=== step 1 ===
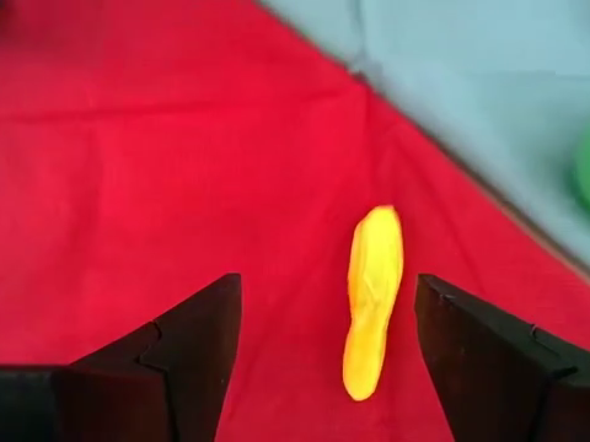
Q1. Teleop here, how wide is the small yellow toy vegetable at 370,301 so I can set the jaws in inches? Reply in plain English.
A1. The width of the small yellow toy vegetable at 370,301 is 0.6 inches.

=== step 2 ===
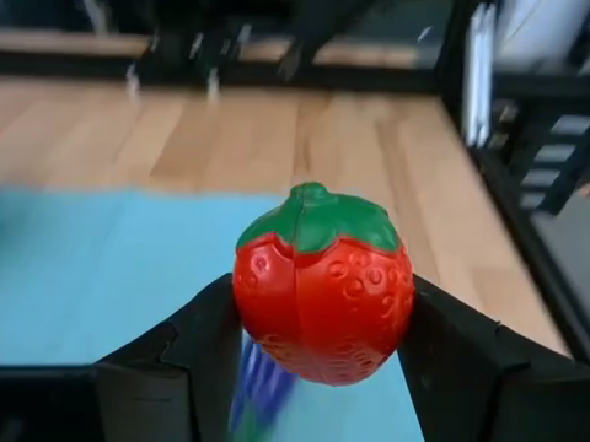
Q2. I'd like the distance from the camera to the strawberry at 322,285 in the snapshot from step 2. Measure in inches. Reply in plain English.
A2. The camera depth at the strawberry at 322,285 in the snapshot from step 2 is 3.1 inches.

